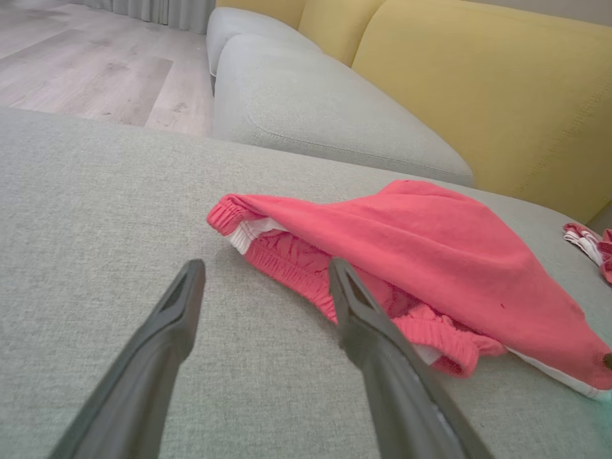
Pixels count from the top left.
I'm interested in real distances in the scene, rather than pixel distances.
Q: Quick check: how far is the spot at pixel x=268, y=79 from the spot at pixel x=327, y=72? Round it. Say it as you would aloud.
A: Twelve inches.
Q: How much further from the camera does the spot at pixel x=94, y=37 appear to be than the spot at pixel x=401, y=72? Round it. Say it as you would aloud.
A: Twenty-nine inches.
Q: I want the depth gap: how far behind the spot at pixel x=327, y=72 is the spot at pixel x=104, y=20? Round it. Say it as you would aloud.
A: Fifty-four inches.
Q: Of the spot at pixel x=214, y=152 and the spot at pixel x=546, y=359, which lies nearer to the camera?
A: The spot at pixel x=546, y=359.
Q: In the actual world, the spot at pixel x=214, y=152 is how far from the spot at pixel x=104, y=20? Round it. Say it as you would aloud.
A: One hundred eighteen inches.
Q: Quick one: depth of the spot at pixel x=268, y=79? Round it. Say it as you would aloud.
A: Thirty inches.
